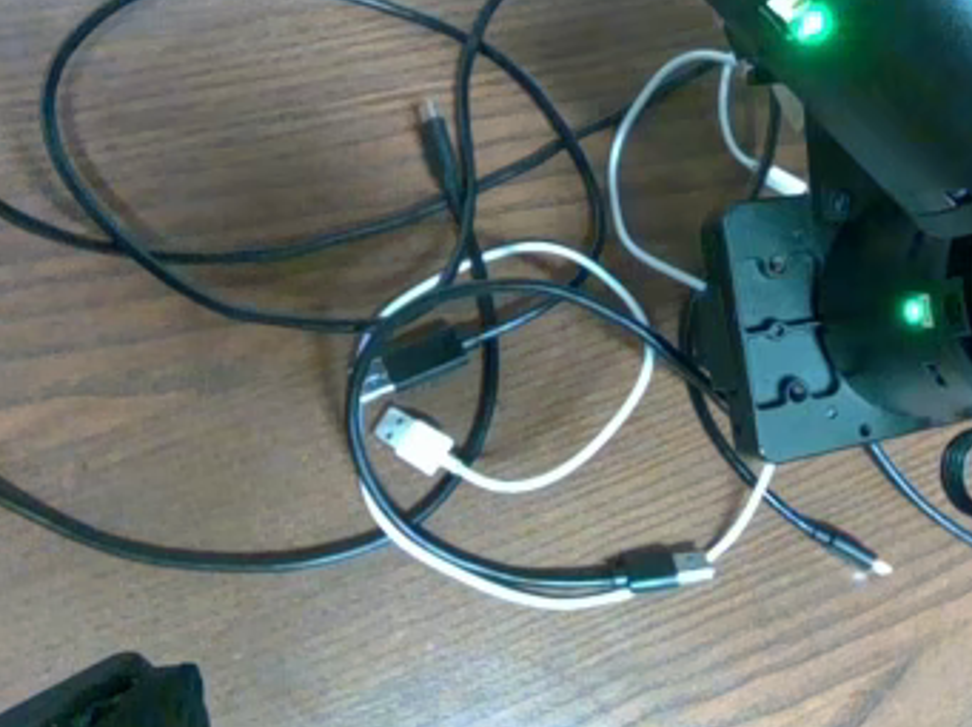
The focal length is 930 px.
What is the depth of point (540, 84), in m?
0.369
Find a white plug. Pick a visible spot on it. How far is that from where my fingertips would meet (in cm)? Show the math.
Where the fingertips would meet: pixel (617, 711), depth ≈ 9.5 cm
White plug: pixel (423, 443), depth ≈ 31.5 cm
Forward = object depth − fingertip depth = 31.5 − 9.5 = 22.0 cm
Right of the fingertips ≈ -6.8 cm
Down from the fingertips ≈ -1.3 cm
Distance = √(forward² + right² + down²) = √(22.0² + (-6.8)² + (-1.3)²) = 23.1 cm
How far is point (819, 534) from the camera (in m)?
0.345
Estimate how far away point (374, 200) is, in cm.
33.8
